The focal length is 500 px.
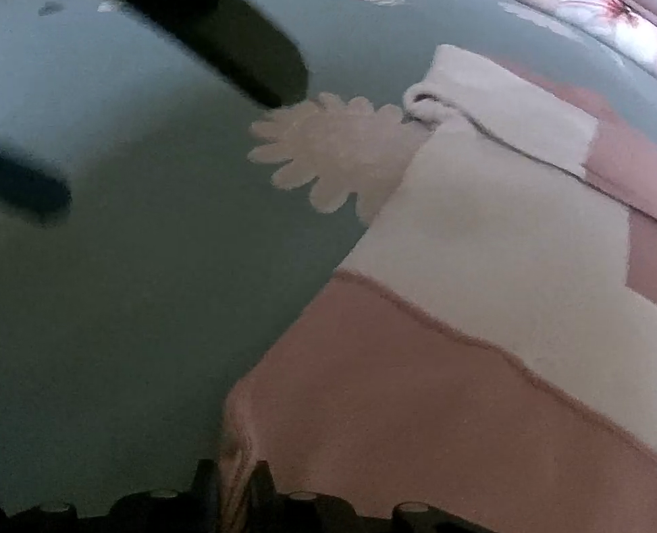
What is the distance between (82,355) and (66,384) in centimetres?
1.5

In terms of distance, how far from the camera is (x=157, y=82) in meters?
0.346

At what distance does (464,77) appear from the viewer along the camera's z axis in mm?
390

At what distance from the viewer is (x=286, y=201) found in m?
0.266

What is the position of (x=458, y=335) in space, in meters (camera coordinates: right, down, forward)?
(0.058, 0.029, 0.219)

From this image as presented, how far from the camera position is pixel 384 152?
0.310 m

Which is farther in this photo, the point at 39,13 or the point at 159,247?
the point at 39,13

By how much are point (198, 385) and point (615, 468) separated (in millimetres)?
187

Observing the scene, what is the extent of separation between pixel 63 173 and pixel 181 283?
0.389 feet

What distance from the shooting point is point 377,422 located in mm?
185

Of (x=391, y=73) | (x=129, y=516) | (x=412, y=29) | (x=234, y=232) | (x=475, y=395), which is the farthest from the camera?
(x=412, y=29)

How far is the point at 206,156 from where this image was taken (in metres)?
0.286

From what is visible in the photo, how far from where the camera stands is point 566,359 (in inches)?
8.67

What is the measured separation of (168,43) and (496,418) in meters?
0.390

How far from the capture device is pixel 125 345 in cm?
19.4

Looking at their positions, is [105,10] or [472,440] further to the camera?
[105,10]

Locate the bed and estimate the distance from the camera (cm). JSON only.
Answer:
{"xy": [129, 298], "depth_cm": 21.1}

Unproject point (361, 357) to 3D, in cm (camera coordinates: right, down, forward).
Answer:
(1.4, 3.7, 20.4)
